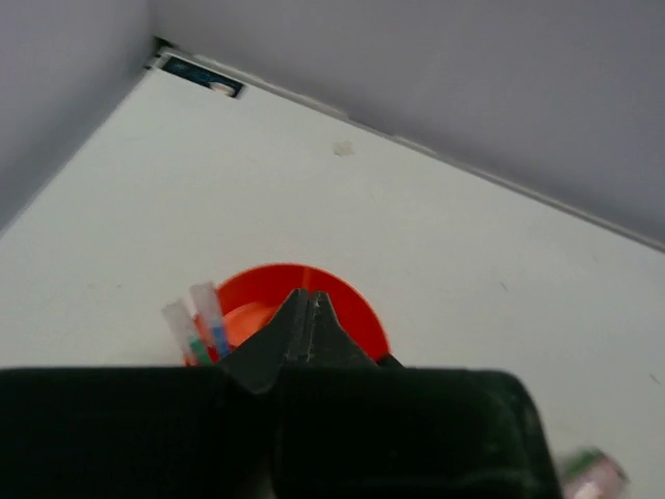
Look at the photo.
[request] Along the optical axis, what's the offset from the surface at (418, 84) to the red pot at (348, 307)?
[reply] Around -20.6 cm.
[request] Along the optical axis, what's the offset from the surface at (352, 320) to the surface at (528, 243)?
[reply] Around 20.6 cm.
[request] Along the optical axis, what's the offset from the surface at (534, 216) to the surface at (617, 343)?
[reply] Around -7.8 cm.
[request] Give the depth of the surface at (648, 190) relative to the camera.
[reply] Around 57.1 cm.
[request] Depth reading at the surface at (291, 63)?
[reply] Around 55.8 cm.
